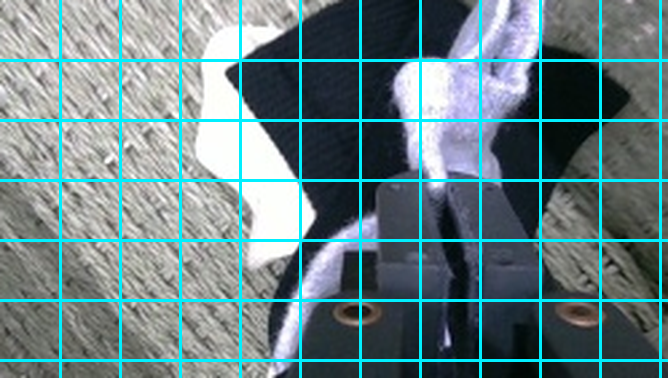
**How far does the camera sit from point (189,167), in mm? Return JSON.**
{"value_mm": 237}

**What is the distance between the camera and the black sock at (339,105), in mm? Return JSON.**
{"value_mm": 198}

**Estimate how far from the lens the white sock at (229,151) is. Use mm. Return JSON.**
{"value_mm": 218}

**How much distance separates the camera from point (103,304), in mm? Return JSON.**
{"value_mm": 237}

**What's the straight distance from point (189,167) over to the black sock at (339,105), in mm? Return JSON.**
{"value_mm": 73}

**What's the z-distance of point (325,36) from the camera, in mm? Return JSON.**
{"value_mm": 205}

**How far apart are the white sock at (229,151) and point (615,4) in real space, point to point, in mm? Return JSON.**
{"value_mm": 143}

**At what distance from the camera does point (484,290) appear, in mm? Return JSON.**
{"value_mm": 77}

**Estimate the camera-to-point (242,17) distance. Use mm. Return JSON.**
{"value_mm": 235}

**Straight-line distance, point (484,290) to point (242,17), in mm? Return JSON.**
{"value_mm": 187}

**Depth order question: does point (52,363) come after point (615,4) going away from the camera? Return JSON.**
{"value": true}

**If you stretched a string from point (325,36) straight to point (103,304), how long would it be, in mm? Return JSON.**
{"value_mm": 136}

